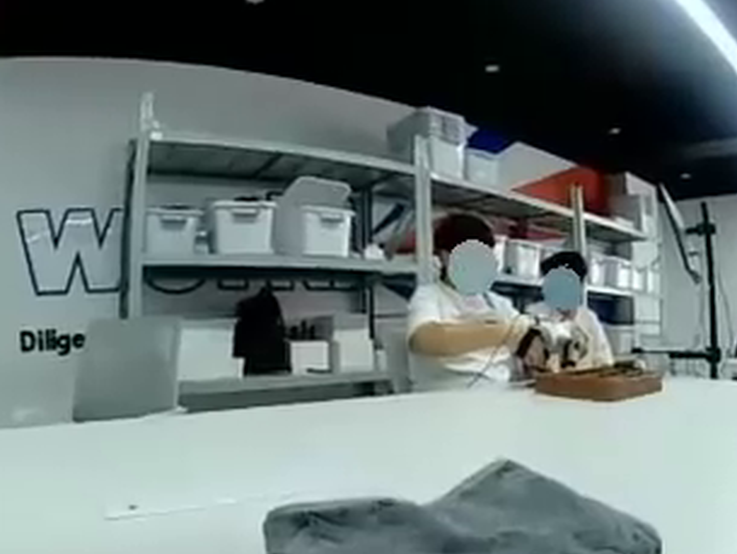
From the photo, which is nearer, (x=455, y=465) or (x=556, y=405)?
(x=455, y=465)

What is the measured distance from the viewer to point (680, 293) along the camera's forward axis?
4.83m

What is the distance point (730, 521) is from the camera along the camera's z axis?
354mm

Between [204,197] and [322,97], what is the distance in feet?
3.81

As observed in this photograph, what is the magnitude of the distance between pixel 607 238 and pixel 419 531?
4701mm

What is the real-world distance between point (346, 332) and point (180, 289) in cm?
97.2

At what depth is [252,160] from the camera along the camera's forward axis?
2581 mm

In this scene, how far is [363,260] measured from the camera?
8.495 ft

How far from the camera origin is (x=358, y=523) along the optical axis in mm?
308

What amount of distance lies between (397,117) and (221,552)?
3695 mm

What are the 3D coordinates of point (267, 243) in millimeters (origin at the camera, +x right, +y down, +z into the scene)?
(-468, -165, 2355)

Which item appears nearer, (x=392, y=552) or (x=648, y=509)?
(x=392, y=552)

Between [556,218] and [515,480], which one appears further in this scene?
[556,218]

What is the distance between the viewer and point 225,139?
2.33 meters

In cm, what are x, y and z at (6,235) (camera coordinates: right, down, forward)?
(-189.0, -31.8, 221.1)

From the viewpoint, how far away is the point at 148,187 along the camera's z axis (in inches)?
103.18

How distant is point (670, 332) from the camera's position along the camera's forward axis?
4.83m

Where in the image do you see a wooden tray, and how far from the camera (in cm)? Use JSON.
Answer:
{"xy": [598, 383], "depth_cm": 117.8}
